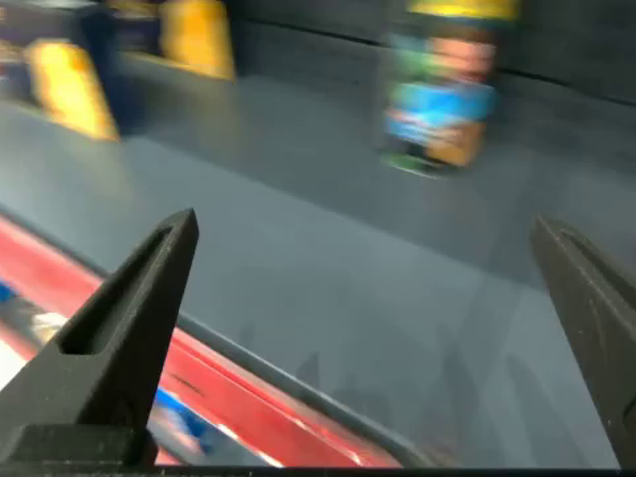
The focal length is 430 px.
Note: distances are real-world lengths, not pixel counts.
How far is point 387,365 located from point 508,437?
0.069 m

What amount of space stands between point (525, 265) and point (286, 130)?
0.788ft

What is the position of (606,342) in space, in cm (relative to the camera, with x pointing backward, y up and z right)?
(-8.5, -2.1, 5.9)

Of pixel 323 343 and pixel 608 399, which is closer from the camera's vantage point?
pixel 608 399

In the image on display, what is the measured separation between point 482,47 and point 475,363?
222mm

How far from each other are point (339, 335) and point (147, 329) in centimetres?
17.3

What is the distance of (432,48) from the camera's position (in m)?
0.305

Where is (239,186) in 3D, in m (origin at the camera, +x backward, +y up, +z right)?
(-0.351, 0.042, -0.062)

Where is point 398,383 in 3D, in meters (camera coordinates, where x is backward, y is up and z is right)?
(-0.230, -0.078, 0.043)

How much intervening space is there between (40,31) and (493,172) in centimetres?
39.4

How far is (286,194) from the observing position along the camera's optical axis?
34.3 centimetres

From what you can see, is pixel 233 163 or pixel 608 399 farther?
pixel 233 163

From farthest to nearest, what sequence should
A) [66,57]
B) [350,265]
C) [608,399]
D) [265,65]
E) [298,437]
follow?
[265,65], [66,57], [350,265], [298,437], [608,399]

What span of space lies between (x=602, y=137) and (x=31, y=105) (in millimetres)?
544

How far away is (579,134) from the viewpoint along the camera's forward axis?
376 mm

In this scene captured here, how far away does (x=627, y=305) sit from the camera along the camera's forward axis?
8.4cm

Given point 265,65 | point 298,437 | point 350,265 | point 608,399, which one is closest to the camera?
point 608,399

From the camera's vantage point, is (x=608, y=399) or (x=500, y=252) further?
(x=500, y=252)

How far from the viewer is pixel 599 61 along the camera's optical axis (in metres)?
0.335

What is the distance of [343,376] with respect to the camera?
0.233m

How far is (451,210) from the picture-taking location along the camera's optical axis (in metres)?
0.330

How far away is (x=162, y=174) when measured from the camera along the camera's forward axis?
14.34 inches

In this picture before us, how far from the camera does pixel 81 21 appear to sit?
33.5cm
